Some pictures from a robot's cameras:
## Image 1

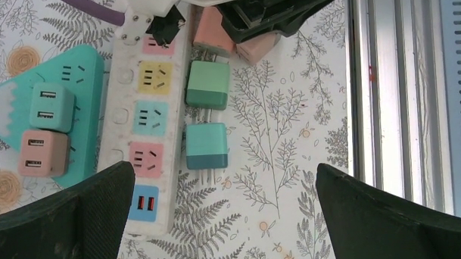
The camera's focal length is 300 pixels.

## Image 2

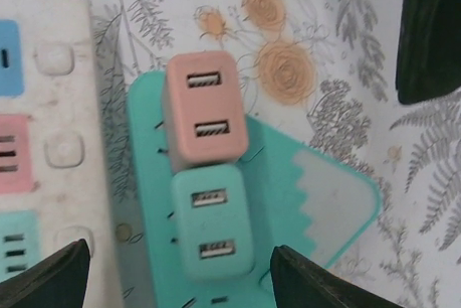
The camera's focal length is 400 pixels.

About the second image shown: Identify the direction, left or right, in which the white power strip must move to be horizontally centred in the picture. Right.
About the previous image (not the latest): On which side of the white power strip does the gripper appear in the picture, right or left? Right.
